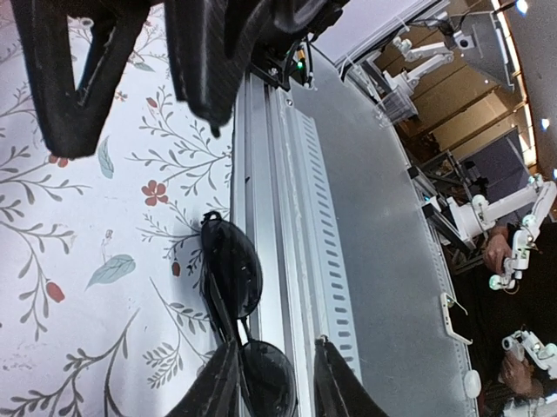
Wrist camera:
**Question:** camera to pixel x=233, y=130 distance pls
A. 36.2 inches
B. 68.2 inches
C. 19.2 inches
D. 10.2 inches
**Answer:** D

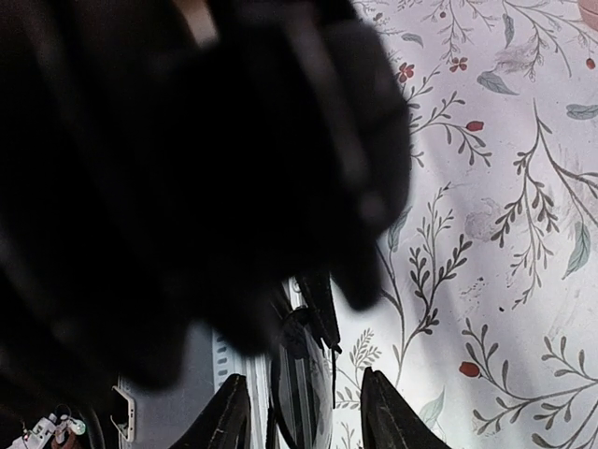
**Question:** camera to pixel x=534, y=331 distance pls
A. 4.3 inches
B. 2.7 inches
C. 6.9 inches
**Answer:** A

